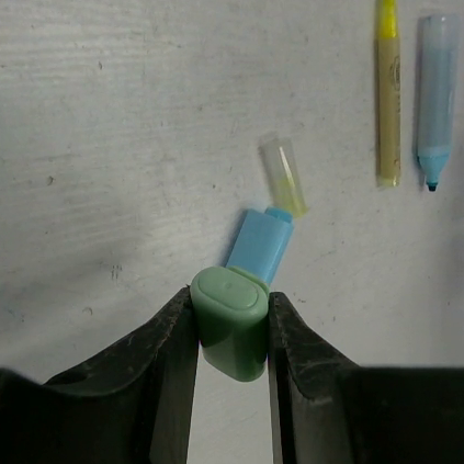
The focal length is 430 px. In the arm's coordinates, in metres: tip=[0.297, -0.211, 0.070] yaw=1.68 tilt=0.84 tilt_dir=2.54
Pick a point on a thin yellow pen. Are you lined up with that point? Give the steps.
Thin yellow pen: at (387, 27)
Spot straight below the gripper: (165, 260)
Gap right in the image ≈ 0.124 m
Gap up in the image ≈ 0.107 m
Image right, in the arm's axes = (cos(yaw), sin(yaw)) = (cos(1.68), sin(1.68)) = (-0.109, 0.994)
Image up, in the arm's axes = (-sin(yaw), cos(yaw)) = (-0.994, -0.109)
Move = gap right * image right + gap up * image up = 0.124 * (-0.109, 0.994) + 0.107 * (-0.994, -0.109) = (-0.120, 0.112) m
Goal = tip + move = (0.297, -0.211) + (-0.120, 0.112) = (0.177, -0.099) m
Length of the move = sqrt((-0.120)^2 + 0.112^2) = 0.164 m
Lined up (within 0.02 m)? 0.164 >= 0.02, so no
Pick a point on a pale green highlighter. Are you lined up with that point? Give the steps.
Pale green highlighter: at (229, 296)
Spot straight below the gripper: (165, 260)
Gap right in the image ≈ -0.012 m (as if seen from straight overhead; perspective puts the point's pixel right of the landing spot)
Gap up in the image ≈ 0.009 m (as if seen from straight overhead; perspective puts the point's pixel below the landing spot)
Image right, in the arm's axes = (cos(yaw), sin(yaw)) = (cos(1.68), sin(1.68)) = (-0.109, 0.994)
Image up, in the arm's axes = (-sin(yaw), cos(yaw)) = (-0.994, -0.109)
Move = gap right * image right + gap up * image up = -0.012 * (-0.109, 0.994) + 0.009 * (-0.994, -0.109) = (-0.008, -0.013) m
Goal = tip + move = (0.297, -0.211) + (-0.008, -0.013) = (0.289, -0.224) m
Length of the move = sqrt((-0.008)^2 + (-0.013)^2) = 0.015 m
Lined up (within 0.02 m)? 0.015 < 0.02, so yes
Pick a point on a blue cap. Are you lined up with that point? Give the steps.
Blue cap: at (266, 232)
Spot straight below the gripper: (165, 260)
Gap right in the image ≈ 0.042 m
Gap up in the image ≈ 0.010 m
Image right, in the arm's axes = (cos(yaw), sin(yaw)) = (cos(1.68), sin(1.68)) = (-0.109, 0.994)
Image up, in the arm's axes = (-sin(yaw), cos(yaw)) = (-0.994, -0.109)
Move = gap right * image right + gap up * image up = 0.042 * (-0.109, 0.994) + 0.010 * (-0.994, -0.109) = (-0.015, 0.041) m
Goal = tip + move = (0.297, -0.211) + (-0.015, 0.041) = (0.282, -0.170) m
Length of the move = sqrt((-0.015)^2 + 0.041^2) = 0.044 m
Lined up (within 0.02 m)? 0.044 >= 0.02, so no
